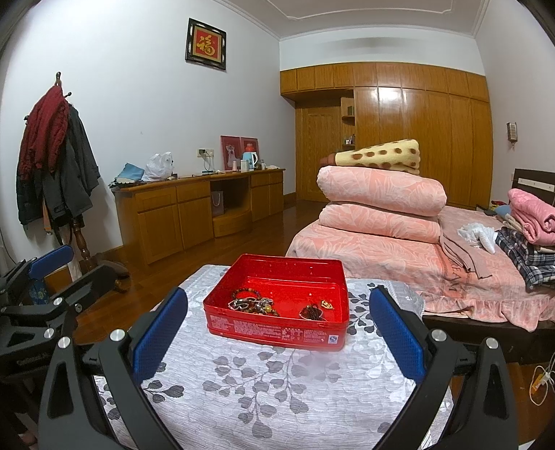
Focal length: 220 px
When the surface at (350,96) and the surface at (341,156) are compared by camera distance, the farther is the surface at (350,96).
Seen from the camera, of the surface at (303,47) and the surface at (123,327) the further one is the surface at (303,47).
Along the camera's viewing axis, the surface at (169,218) is 164 cm out.
From where the picture was taken, the surface at (290,185) is about 419 cm away.
The range from the camera to the surface at (130,85) is 141 cm.
Straight-line distance, the surface at (303,47) to the surface at (350,96): 126 cm.
